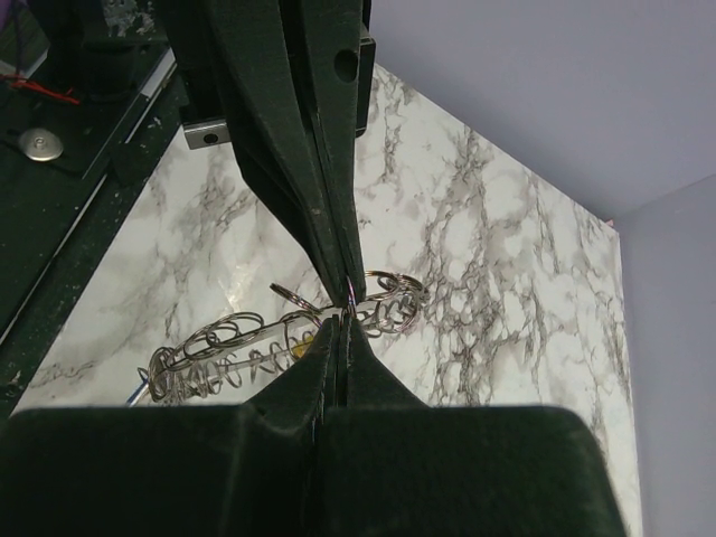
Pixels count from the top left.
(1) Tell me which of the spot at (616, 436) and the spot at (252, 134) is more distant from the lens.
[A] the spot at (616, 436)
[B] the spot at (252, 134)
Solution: [A]
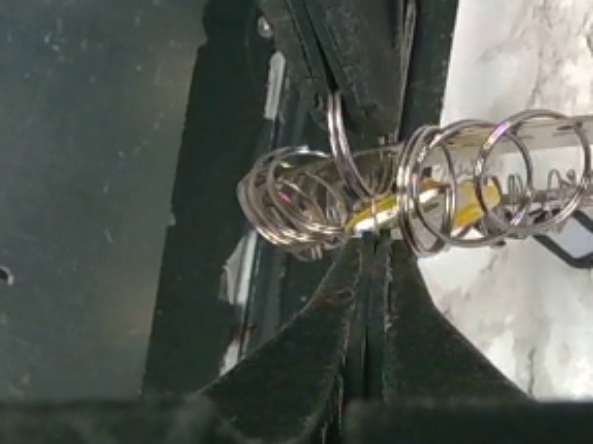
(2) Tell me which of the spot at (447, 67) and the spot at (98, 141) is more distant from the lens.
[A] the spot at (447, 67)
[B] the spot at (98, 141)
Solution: [B]
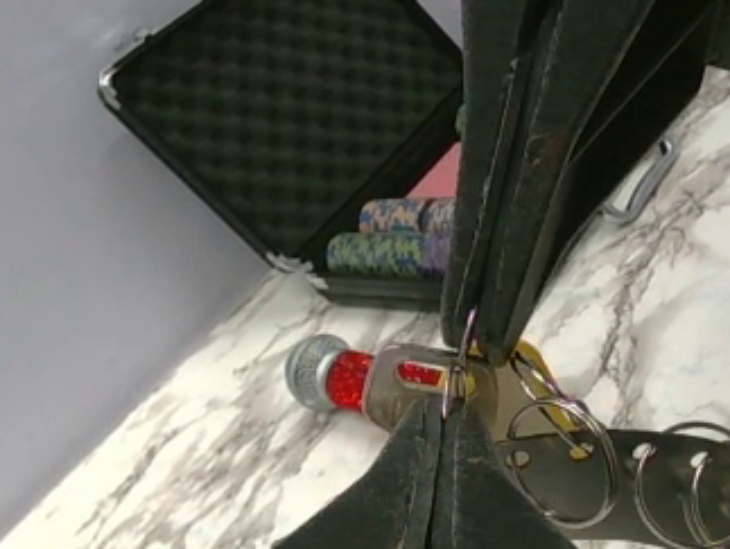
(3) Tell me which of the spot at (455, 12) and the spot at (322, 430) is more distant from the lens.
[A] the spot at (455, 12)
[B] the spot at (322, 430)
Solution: [A]
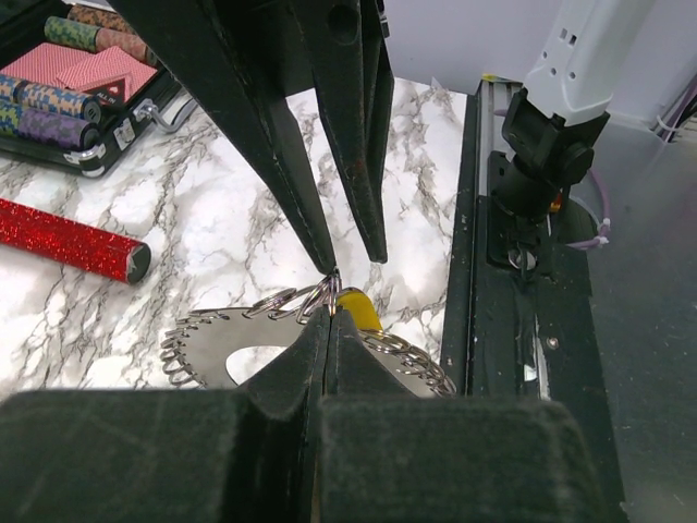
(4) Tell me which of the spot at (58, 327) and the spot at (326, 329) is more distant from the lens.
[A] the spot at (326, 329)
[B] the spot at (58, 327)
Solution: [B]
